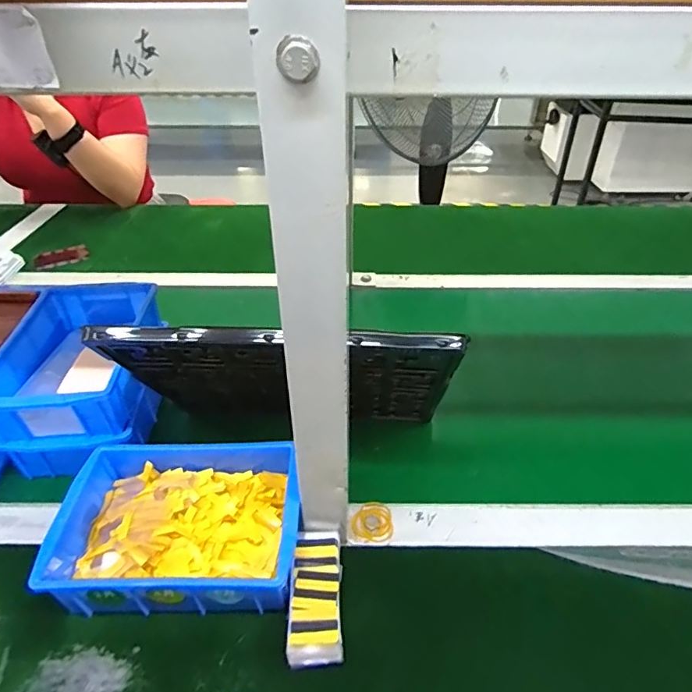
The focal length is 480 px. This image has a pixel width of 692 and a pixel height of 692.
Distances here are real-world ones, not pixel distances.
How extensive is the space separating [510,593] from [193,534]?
0.276 metres

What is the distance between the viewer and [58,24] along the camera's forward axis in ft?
0.766

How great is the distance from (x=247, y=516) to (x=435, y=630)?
18.3 centimetres

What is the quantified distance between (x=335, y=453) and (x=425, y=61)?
26.5 centimetres

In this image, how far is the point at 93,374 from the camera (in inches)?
20.82

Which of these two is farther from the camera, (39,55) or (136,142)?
(136,142)

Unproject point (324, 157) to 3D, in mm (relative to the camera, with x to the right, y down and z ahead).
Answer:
(-10, -91, 230)

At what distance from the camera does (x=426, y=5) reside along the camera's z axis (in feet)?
0.730

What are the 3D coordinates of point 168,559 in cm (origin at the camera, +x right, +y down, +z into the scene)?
(-14.6, 17.6, 40.8)

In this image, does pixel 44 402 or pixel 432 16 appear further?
pixel 44 402

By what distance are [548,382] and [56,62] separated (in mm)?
542

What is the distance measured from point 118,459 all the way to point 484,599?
1.184ft

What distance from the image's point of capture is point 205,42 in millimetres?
233

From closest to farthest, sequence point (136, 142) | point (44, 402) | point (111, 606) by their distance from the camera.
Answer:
point (111, 606), point (44, 402), point (136, 142)

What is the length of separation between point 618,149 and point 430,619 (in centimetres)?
271.5

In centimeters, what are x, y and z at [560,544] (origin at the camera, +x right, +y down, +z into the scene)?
(19.6, 18.1, 44.5)

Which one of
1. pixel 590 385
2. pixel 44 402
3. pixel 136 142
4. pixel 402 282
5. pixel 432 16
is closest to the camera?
pixel 432 16

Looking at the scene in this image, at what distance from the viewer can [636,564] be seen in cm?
42.9

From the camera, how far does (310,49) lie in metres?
0.200

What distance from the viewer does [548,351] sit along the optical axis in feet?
2.113

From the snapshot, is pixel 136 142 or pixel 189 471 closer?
pixel 189 471

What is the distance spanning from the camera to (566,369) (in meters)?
0.603

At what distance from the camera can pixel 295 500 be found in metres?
0.413
